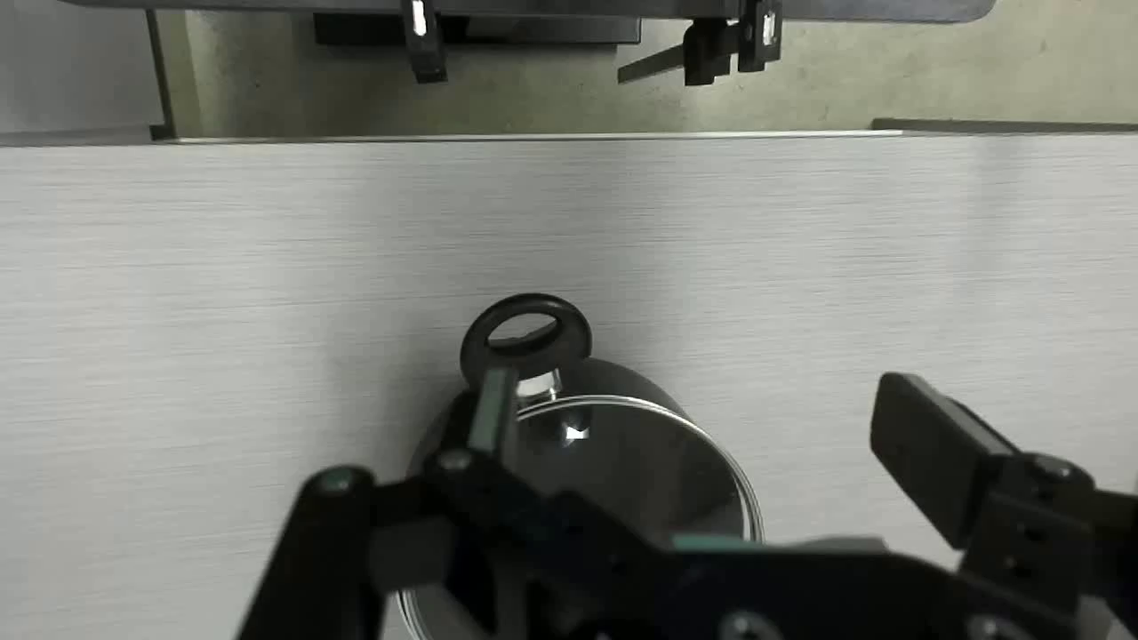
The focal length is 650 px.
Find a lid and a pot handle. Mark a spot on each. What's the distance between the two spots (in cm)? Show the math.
Lid: pixel (606, 447), depth ≈ 52.7 cm
Pot handle: pixel (555, 345), depth ≈ 40.9 cm
Difference across the image ≈ 9.5 cm
Depth difference = 52.7 − 40.9 = 11.8 cm
Distance = √(difference across the image² + depth difference²) = √(9.5² + 11.8²) = 15.1 cm
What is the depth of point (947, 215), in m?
0.56
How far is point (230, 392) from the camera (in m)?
0.49
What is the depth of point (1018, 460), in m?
0.12
